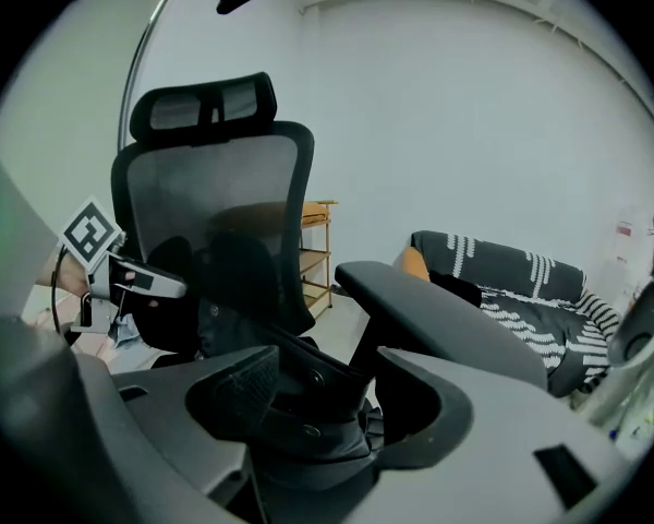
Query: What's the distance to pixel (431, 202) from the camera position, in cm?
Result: 94.9 cm
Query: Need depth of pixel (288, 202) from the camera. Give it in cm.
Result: 36.3 cm
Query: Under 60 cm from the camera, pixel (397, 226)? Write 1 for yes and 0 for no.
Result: 0
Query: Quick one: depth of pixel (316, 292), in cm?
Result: 129.9 cm
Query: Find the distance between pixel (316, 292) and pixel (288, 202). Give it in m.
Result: 1.010 m
